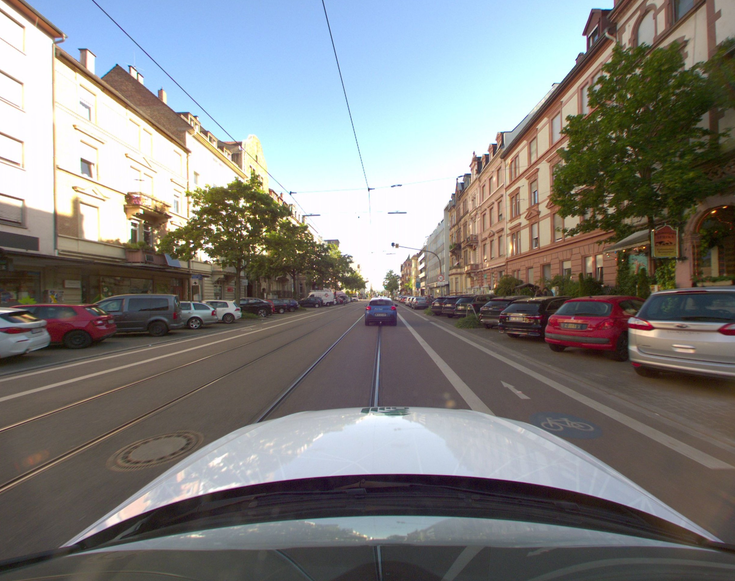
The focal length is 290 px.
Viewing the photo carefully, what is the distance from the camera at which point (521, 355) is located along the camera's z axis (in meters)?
7.58

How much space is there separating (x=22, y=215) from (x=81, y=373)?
14522 mm

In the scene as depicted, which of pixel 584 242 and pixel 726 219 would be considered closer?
pixel 726 219

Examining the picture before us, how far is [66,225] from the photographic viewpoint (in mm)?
17111

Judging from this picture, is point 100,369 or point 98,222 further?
point 98,222

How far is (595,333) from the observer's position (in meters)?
6.50

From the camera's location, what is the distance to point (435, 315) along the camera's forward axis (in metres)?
23.7

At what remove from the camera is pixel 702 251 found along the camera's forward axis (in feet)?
35.9

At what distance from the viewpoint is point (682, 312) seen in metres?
4.98

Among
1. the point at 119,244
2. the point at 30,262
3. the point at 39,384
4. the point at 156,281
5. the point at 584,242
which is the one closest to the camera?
the point at 39,384

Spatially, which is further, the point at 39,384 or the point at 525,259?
the point at 525,259

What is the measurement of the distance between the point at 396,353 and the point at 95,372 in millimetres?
6863

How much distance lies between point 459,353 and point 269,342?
6491 mm

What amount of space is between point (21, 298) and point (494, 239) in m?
36.1

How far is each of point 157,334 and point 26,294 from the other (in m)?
8.38

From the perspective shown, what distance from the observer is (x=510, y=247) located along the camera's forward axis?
92.8ft

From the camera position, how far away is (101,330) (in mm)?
10300

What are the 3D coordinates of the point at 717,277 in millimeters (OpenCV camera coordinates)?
(10957, -409, 8664)

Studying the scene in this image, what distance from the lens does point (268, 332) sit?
13.9 meters

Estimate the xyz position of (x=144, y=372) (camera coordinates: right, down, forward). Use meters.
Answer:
(-4.67, 1.72, 6.39)

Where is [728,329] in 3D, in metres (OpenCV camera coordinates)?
(5.15, 0.55, 3.92)

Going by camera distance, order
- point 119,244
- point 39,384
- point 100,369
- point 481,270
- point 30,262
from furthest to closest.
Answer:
point 481,270
point 119,244
point 30,262
point 100,369
point 39,384

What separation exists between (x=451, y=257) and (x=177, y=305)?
46210mm
